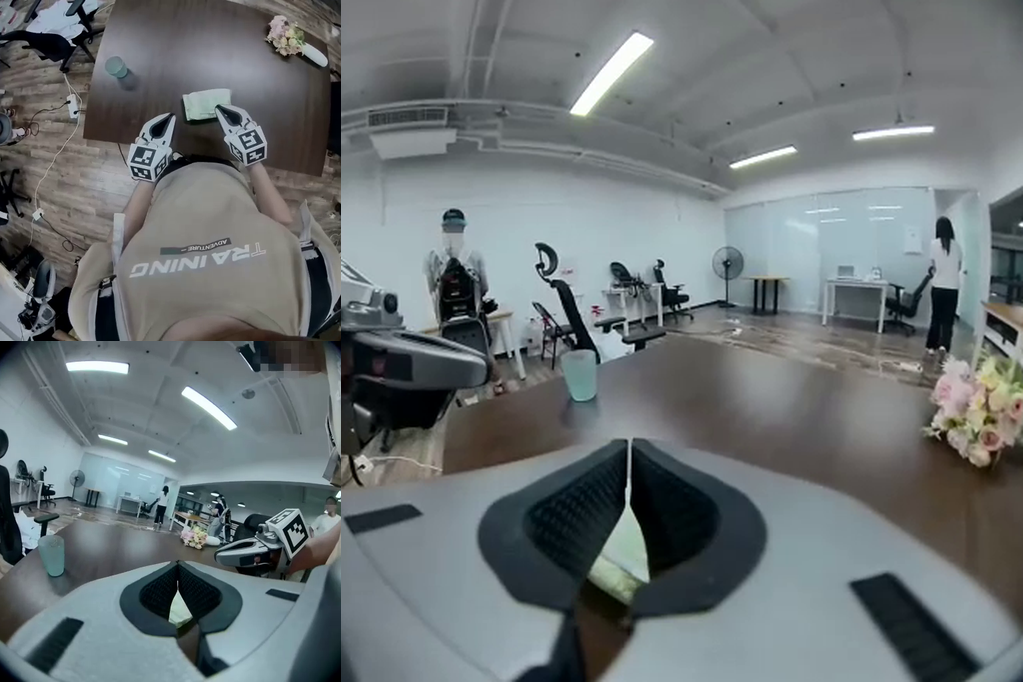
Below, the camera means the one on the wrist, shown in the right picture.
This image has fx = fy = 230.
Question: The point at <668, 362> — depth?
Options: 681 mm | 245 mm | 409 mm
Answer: 681 mm

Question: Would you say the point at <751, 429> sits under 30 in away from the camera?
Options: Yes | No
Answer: Yes

